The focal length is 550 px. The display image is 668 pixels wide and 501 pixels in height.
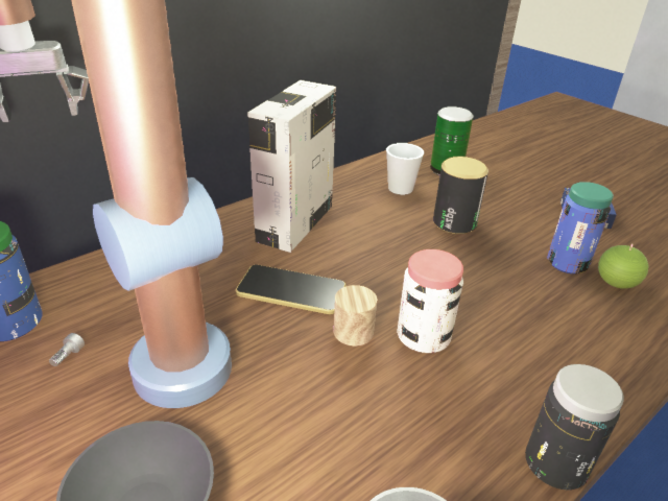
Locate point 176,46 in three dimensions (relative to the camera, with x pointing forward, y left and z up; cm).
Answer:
(100.1, 28.6, 37.2)

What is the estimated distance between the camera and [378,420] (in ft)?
1.97

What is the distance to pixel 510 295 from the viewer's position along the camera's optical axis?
2.576 ft

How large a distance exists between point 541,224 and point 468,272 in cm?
21.2

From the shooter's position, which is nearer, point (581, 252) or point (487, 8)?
point (581, 252)

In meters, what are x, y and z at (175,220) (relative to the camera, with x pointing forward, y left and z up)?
(0.502, 0.145, 0.027)

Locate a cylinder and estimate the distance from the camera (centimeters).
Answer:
[354, 315], 66.4 centimeters

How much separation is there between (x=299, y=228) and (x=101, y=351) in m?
0.34

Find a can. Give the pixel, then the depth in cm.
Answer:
(450,136), 103.1 cm

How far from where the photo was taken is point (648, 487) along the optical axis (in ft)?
4.93

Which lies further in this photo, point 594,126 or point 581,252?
point 594,126

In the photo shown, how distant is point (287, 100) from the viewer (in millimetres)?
791

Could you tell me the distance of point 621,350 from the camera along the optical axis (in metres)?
0.70

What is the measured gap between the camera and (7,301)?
0.65 metres

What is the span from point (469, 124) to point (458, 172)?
21.2 cm

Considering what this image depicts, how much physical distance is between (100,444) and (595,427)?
1.477ft

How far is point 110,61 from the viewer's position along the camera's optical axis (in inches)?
16.01

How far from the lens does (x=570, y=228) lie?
31.22 inches

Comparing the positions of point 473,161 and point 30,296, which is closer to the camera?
point 30,296

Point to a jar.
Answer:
(430,301)
